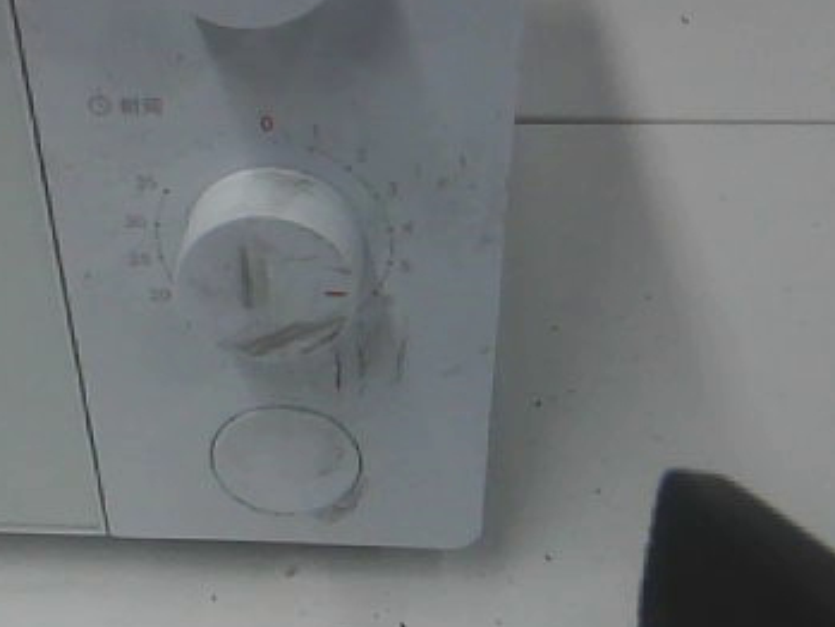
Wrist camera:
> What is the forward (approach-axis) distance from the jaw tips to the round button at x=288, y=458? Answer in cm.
15 cm
